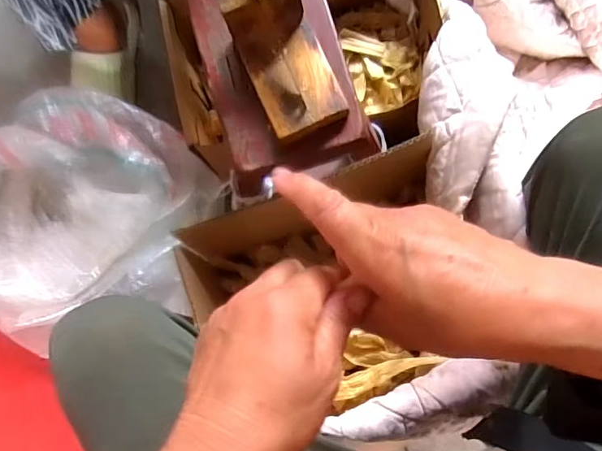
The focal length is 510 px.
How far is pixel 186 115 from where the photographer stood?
641 millimetres

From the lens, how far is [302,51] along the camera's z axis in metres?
0.43

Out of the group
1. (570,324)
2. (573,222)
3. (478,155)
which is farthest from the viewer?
(478,155)

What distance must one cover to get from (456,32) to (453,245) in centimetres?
43.5

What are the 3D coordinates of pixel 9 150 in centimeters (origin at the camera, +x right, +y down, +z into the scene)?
(-46.1, -11.5, 87.4)

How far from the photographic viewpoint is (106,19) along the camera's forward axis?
89.8 centimetres

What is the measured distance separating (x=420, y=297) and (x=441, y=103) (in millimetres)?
373

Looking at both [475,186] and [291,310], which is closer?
[291,310]

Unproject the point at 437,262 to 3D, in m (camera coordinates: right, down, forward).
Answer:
(0.062, 0.017, 0.223)

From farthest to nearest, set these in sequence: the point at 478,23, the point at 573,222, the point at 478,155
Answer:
the point at 478,23, the point at 478,155, the point at 573,222

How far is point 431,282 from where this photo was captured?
221mm

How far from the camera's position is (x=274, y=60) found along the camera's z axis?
43.3 centimetres

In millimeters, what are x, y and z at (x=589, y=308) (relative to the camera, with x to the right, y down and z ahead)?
(123, 35, 202)

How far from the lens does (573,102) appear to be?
2.258 feet

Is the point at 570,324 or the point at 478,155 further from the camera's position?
the point at 478,155

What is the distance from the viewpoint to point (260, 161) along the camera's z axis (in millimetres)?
434

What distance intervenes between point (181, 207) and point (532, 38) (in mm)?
605

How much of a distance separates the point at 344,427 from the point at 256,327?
0.933ft

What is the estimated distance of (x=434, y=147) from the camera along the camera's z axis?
0.54 meters

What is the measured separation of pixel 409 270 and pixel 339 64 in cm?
26.9

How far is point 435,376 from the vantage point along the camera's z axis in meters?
0.47

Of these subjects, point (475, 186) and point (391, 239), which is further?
point (475, 186)
